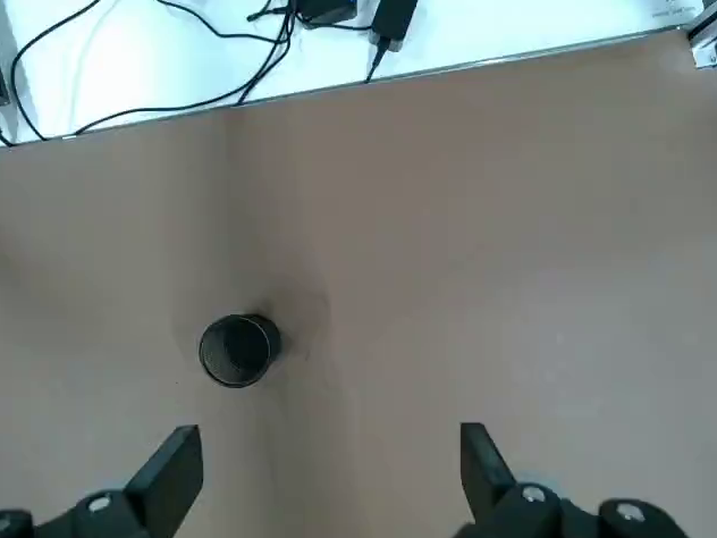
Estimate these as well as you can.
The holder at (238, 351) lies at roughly 0.61m from the camera.
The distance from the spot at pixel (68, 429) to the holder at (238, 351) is 0.28m.
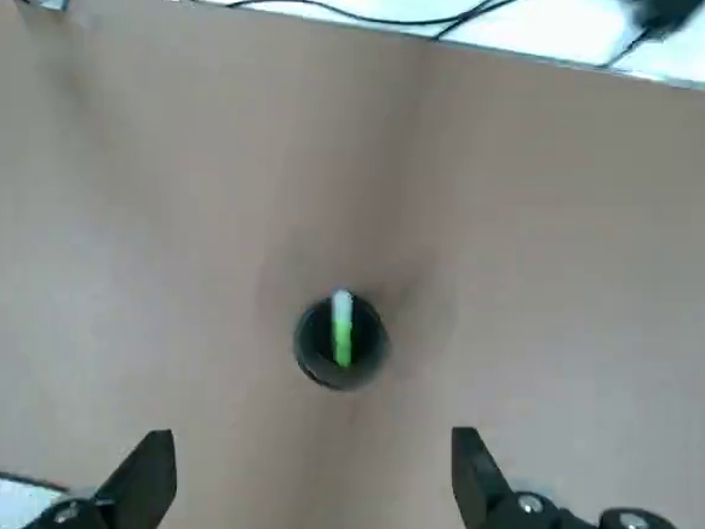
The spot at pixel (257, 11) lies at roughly 0.55m from the camera.
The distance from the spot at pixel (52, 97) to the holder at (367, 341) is 0.48m.
